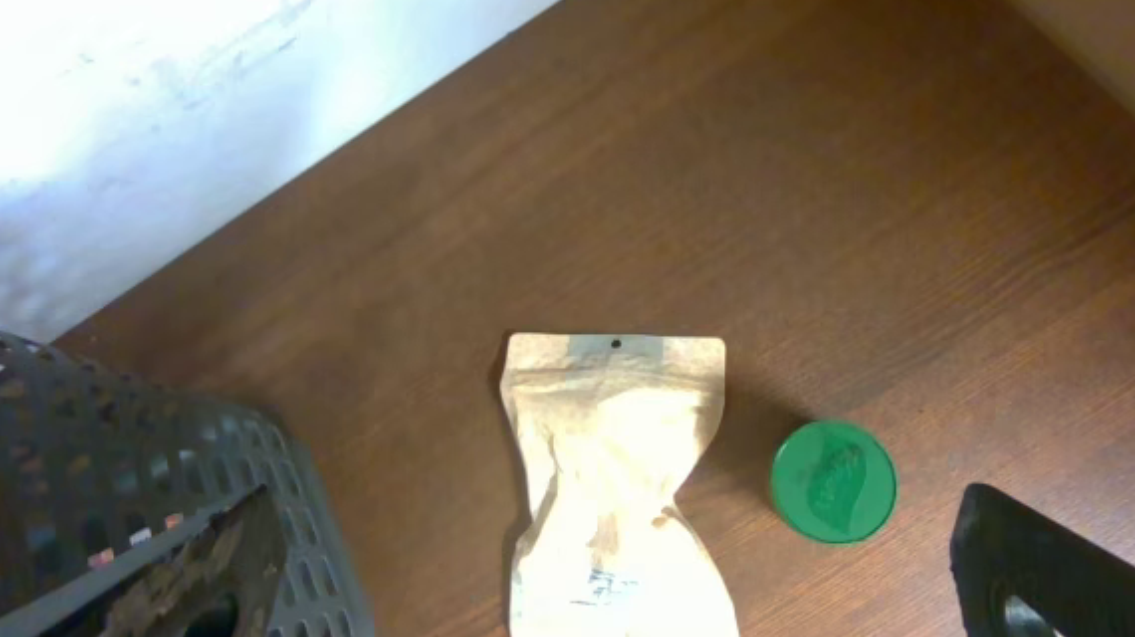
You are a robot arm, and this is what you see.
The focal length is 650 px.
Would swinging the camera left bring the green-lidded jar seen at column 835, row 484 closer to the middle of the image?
no
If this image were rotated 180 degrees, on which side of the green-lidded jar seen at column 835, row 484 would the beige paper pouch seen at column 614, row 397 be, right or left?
right
